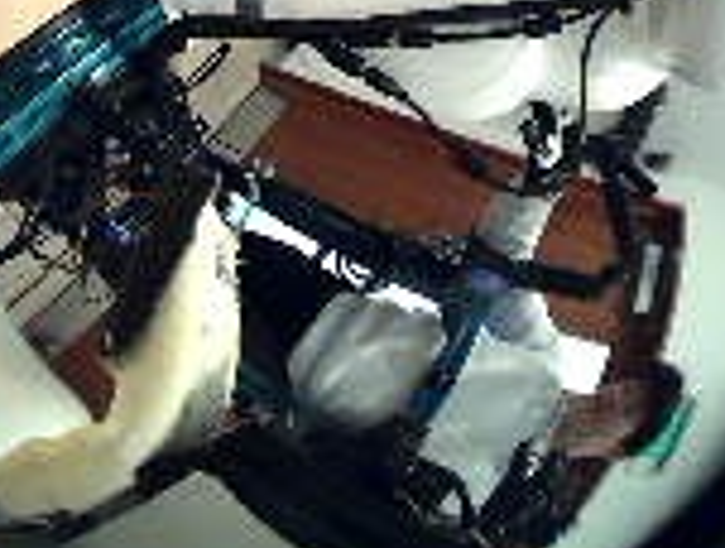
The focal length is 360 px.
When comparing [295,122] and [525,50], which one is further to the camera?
[295,122]

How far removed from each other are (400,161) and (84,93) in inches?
58.85

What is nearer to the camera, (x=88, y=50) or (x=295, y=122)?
(x=88, y=50)

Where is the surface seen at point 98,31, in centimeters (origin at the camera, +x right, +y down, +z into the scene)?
(-29.9, -23.5, 27.9)

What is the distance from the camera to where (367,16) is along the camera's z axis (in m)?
0.269

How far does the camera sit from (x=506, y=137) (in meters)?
1.469

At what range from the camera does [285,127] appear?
5.565ft

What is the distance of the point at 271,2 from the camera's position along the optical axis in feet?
0.945

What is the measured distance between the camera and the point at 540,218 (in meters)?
0.616

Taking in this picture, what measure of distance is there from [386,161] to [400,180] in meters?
0.113

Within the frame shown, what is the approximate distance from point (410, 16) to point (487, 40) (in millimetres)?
69

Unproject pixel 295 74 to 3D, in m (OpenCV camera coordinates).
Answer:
(-0.299, -0.914, 1.574)

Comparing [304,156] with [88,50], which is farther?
[304,156]

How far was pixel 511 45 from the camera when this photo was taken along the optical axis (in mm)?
268

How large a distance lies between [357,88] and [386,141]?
0.965 ft

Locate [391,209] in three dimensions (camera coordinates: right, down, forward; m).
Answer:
(0.120, -0.265, 1.641)

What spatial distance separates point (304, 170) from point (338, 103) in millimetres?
360

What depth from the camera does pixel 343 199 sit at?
64.41 inches

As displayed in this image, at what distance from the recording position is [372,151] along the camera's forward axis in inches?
66.88

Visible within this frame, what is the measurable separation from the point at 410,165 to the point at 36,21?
5.280 feet

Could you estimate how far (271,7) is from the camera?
0.292 metres
